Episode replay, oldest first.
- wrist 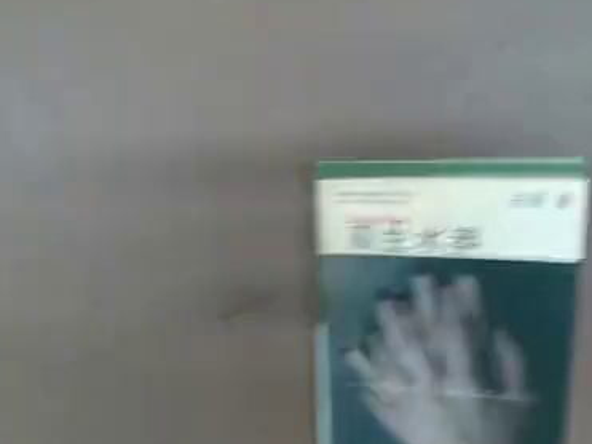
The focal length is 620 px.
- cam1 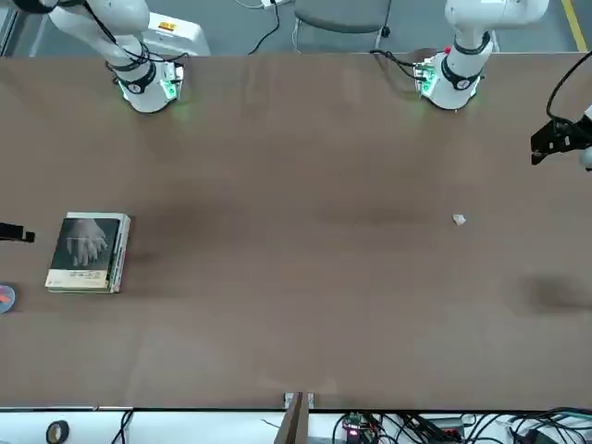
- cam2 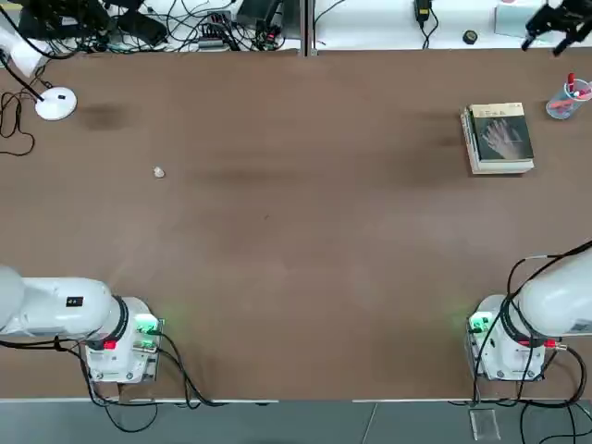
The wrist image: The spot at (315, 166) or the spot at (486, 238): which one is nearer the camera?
The spot at (486, 238) is in front.

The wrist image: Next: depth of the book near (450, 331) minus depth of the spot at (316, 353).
Just about -3.1 inches.

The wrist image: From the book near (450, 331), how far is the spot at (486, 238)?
It comes to 2.7 inches.

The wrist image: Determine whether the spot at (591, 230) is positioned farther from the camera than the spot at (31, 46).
No.

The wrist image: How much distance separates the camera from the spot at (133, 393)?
The spot at (133, 393) sits about 21.0 inches away.

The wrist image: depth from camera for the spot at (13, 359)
Somewhere near 22.0 inches.

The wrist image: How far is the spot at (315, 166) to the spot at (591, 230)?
I'd say 8.0 inches.

